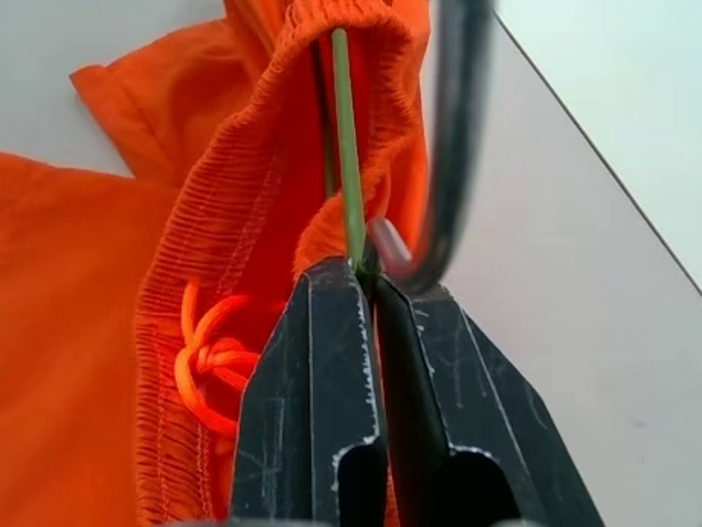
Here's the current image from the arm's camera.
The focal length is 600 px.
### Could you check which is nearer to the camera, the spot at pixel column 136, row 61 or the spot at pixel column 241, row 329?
the spot at pixel column 241, row 329

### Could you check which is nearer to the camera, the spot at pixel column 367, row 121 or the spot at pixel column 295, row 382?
the spot at pixel column 295, row 382

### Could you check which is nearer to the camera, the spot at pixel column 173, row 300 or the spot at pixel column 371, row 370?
the spot at pixel column 371, row 370

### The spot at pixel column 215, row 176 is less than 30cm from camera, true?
yes

